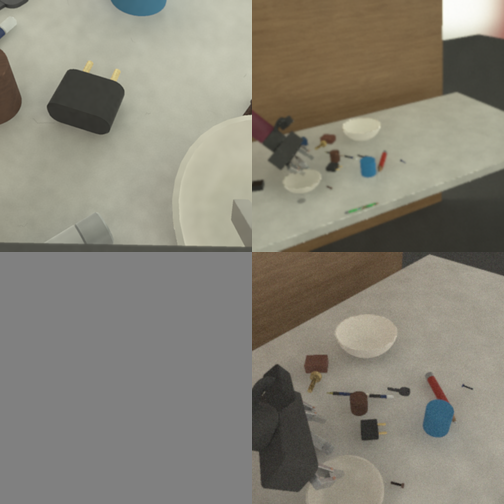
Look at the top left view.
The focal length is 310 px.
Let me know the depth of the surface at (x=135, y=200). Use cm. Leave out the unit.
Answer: 17.0
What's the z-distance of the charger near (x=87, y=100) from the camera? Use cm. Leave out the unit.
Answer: 17.9
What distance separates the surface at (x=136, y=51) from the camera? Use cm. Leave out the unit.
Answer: 22.9
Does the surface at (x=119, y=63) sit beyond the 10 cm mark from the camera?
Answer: yes
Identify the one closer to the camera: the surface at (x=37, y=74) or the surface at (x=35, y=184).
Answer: surface at (x=35, y=184)
